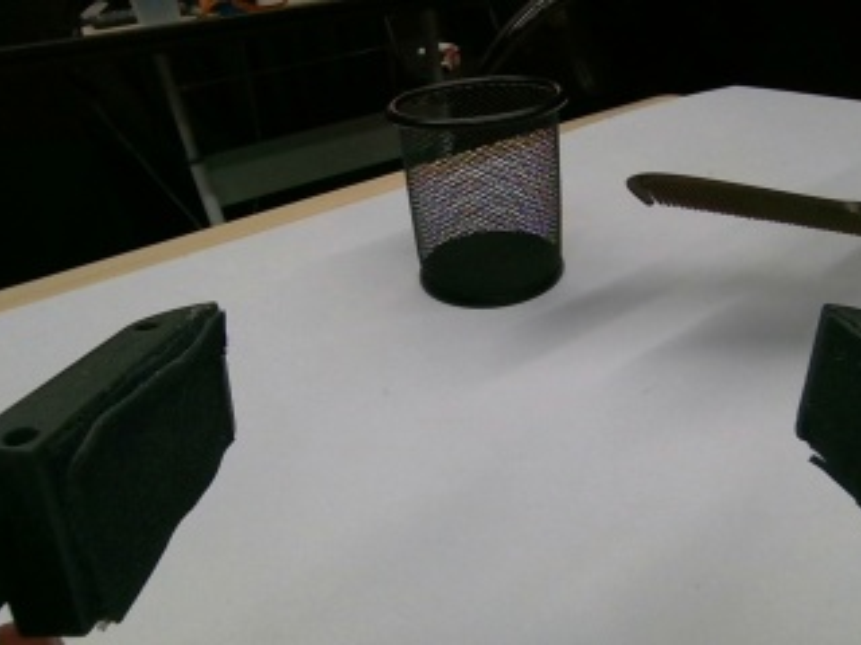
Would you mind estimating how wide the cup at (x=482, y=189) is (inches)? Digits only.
3.0
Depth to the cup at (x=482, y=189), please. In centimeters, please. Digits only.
27.9
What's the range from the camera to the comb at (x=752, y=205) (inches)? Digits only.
9.7
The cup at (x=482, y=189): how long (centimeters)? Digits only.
12.1
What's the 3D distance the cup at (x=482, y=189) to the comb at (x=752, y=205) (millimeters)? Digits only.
119
